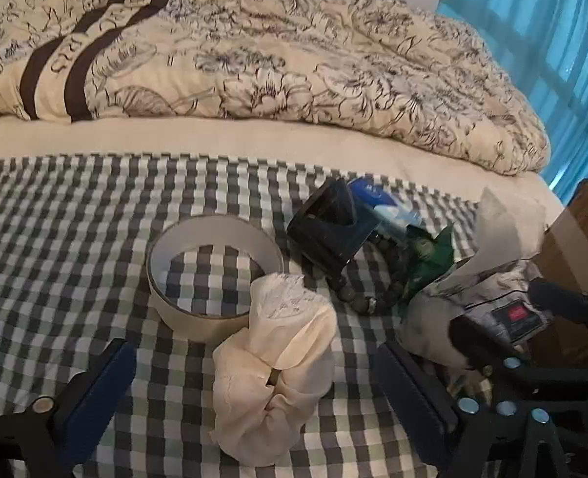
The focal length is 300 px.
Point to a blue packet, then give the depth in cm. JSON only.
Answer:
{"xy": [374, 196], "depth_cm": 25.5}

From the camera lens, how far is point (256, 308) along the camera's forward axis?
12.7cm

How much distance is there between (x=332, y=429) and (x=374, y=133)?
1.236 ft

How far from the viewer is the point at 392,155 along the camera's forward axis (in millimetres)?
386

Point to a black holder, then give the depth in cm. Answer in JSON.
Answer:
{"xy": [326, 229], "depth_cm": 20.0}

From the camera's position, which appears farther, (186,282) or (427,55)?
(427,55)

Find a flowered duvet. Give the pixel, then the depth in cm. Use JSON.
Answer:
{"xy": [218, 45], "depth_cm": 36.1}

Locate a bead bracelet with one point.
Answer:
(368, 300)

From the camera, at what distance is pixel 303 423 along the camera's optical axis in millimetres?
127

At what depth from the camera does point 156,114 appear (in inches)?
12.74

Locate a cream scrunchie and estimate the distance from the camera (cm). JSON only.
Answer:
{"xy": [273, 377], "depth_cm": 12.7}

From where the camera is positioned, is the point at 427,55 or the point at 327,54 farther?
the point at 427,55

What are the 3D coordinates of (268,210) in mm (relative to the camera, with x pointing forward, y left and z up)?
(247, 21, 24)

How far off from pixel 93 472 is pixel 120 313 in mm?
98

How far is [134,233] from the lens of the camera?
198 mm

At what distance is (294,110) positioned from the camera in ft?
1.166

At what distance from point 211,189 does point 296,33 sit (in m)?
0.421

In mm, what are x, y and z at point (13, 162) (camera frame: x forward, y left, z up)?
(206, 290, 89)

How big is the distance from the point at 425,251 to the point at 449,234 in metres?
0.028

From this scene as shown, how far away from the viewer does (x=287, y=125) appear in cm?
36.6

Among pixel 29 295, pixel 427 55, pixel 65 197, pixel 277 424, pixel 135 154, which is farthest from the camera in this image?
pixel 427 55

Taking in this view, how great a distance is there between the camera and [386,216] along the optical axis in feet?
0.780
